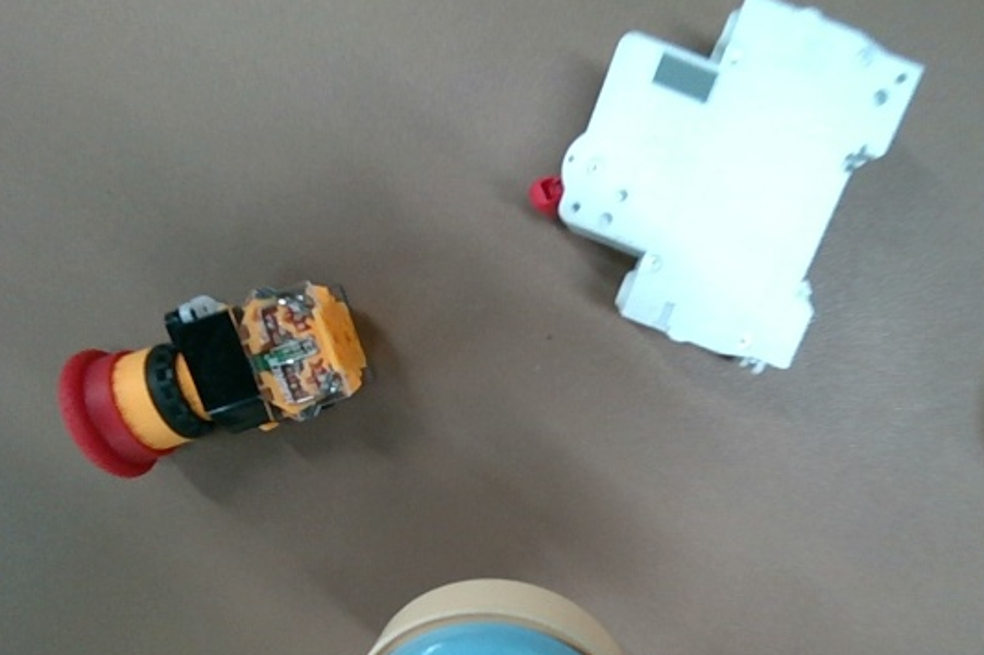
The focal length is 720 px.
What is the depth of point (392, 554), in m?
0.227
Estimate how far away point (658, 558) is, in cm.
22.0
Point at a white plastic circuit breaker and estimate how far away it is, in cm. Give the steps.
Location: (711, 165)
Edge pixels: (595, 107), (831, 214)
Apparent span = √((831 − 595)² + (214 − 107)²) = 259 px
Actual span ≈ 6.0 cm
Depth = focal length × actual span / apparent span = 720 × 6.0 / 259 = 16.7 cm
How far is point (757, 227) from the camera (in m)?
0.167
